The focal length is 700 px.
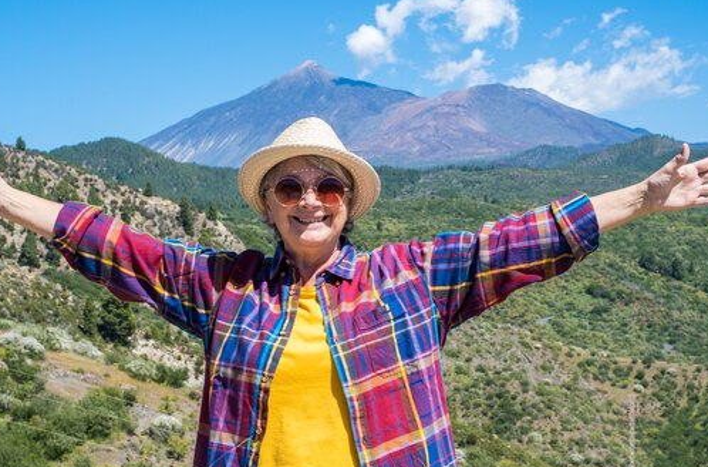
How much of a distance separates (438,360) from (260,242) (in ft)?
176

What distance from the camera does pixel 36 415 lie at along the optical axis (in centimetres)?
784

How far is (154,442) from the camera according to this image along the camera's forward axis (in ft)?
27.5

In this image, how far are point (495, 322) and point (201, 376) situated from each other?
83.2 ft

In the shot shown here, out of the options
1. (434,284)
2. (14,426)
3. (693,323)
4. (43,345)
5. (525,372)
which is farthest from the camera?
(693,323)

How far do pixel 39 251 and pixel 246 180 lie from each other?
38045 mm

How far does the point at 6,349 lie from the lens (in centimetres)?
1038

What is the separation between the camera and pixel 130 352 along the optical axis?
71.8 feet

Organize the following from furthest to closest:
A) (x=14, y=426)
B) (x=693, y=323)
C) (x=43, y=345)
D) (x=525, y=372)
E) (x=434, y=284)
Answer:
(x=693, y=323), (x=525, y=372), (x=43, y=345), (x=14, y=426), (x=434, y=284)

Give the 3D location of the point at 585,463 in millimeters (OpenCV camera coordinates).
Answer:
(7768, 7732, 23477)

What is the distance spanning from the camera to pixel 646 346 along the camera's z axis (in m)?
43.8

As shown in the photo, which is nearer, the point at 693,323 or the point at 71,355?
the point at 71,355

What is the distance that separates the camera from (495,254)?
6.48ft

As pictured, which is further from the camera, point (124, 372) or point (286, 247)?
point (124, 372)

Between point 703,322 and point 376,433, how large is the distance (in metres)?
53.4

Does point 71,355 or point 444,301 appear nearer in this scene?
point 444,301

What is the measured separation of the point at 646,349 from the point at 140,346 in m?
31.9

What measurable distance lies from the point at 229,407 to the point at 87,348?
46.1ft

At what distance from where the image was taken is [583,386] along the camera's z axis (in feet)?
111

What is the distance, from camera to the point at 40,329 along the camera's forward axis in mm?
15530

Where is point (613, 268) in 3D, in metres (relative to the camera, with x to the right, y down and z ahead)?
(21.49, 2.91, 58.40)

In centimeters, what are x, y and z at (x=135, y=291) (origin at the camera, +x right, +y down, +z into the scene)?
(-67, 18, 211)

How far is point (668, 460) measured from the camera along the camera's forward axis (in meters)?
27.5
